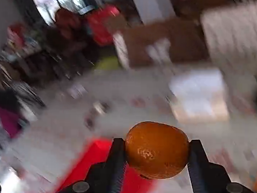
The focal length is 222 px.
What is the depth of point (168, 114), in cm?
63.0
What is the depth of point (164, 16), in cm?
281.0
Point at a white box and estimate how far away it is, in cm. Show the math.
Position in the image: (199, 93)
Endpoints: (195, 70), (200, 122)
Span in pixels = sqrt((200 - 195)^2 + (122 - 70)^2) = 52 px
Real span ≈ 13.1 cm
Depth = focal length * real span / span in pixels = 222 * 13.1 / 52 = 55.9 cm
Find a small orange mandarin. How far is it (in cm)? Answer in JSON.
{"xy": [157, 150], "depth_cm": 10.7}
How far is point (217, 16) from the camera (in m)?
0.916
